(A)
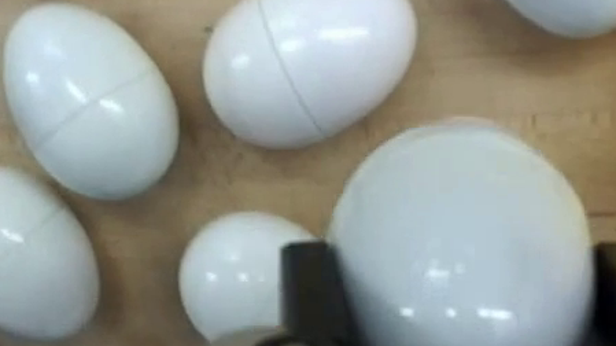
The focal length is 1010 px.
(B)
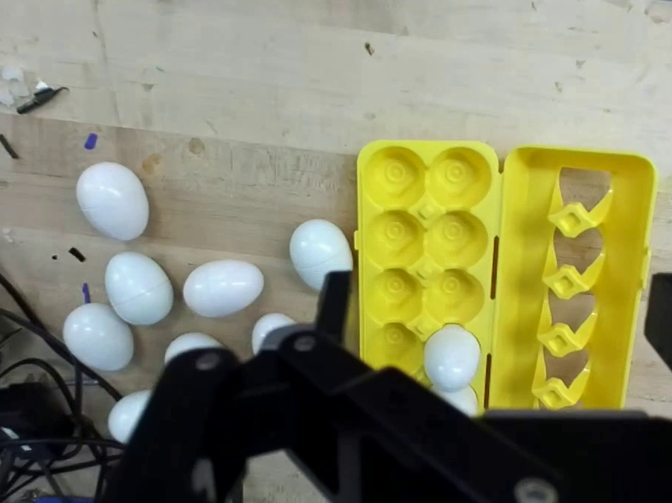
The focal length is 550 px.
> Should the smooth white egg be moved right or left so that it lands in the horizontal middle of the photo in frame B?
Left
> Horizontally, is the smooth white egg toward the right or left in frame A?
Left
